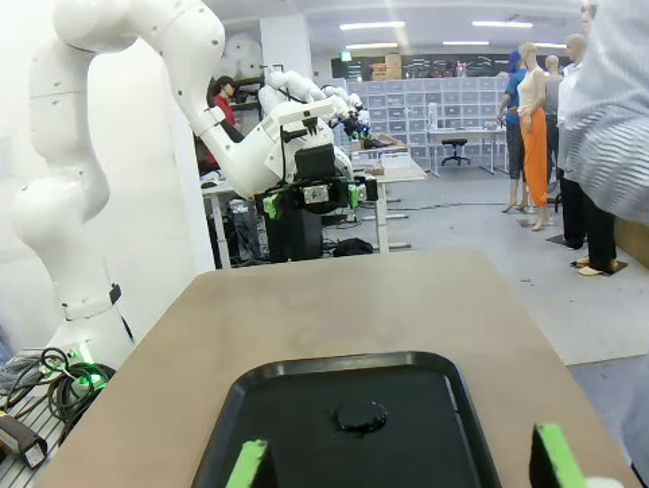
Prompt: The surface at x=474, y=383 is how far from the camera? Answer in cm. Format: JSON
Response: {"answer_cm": 49.5}

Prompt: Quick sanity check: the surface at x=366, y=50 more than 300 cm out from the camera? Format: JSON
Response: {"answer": true}

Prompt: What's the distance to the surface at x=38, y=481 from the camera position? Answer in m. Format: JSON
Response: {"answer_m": 0.405}

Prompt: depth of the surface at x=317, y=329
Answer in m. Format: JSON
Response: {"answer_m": 0.684}

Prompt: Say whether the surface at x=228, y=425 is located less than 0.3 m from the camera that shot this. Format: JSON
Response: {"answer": false}

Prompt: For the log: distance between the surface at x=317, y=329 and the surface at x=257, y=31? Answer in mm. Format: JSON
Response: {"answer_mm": 6023}

